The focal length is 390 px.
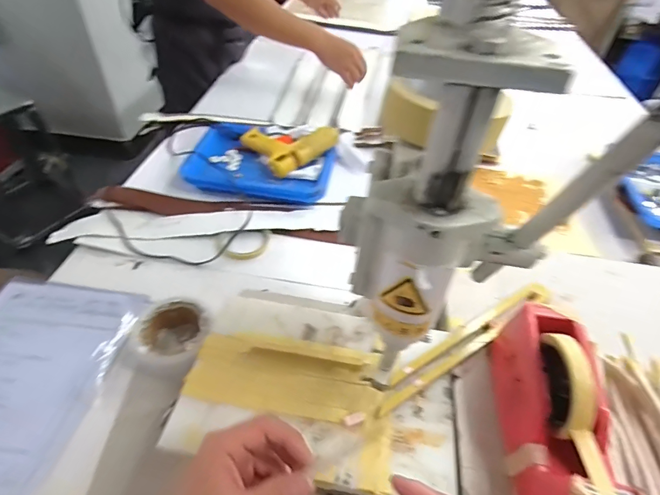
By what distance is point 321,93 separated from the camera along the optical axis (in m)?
1.050

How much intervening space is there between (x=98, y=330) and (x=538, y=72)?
22.22 inches

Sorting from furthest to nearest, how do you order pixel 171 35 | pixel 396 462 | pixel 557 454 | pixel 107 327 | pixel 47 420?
1. pixel 171 35
2. pixel 107 327
3. pixel 47 420
4. pixel 396 462
5. pixel 557 454

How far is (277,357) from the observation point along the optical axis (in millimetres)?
473

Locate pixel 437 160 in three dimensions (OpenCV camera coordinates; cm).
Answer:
(6.3, -5.1, 23.3)

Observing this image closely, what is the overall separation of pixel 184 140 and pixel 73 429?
589 millimetres

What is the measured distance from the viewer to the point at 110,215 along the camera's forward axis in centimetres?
67.5

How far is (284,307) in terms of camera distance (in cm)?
51.3

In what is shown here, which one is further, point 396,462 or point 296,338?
point 296,338

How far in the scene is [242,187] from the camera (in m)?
0.738

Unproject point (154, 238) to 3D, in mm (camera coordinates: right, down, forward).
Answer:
(-296, -15, 666)

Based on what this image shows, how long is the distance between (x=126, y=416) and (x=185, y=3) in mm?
910

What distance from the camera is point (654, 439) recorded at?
382 millimetres

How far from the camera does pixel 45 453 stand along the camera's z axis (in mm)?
431

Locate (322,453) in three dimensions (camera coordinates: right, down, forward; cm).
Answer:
(-0.8, 20.5, 39.2)

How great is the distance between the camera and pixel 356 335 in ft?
1.635

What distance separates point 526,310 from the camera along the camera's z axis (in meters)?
0.433

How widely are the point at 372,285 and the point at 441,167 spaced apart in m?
0.121

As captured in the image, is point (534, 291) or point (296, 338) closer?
point (296, 338)

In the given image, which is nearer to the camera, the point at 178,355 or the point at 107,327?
the point at 178,355

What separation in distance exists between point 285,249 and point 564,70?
1.729 ft

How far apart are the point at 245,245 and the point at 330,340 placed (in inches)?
10.17

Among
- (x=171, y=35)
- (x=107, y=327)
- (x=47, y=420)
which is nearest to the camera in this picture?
(x=47, y=420)
